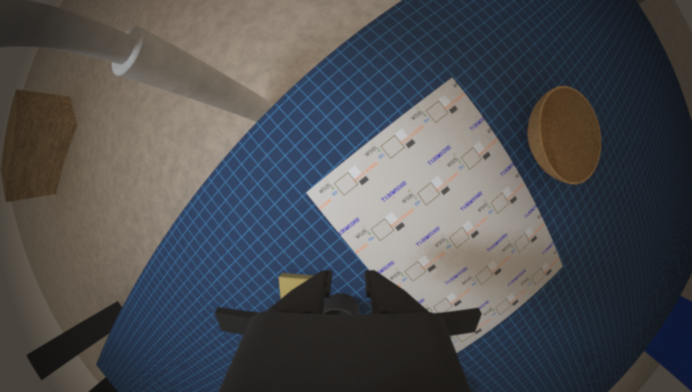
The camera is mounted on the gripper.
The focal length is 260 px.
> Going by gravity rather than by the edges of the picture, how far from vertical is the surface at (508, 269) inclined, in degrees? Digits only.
90
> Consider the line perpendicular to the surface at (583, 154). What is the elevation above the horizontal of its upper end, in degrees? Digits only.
21
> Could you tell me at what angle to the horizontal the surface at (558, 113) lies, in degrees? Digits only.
54
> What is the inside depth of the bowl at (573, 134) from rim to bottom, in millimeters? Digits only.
52
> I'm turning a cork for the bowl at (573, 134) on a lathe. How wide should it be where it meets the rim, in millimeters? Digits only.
101
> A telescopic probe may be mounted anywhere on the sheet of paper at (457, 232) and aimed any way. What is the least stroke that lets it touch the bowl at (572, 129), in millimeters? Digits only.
27
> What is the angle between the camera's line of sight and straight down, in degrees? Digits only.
8
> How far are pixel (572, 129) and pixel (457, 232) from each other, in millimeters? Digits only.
202
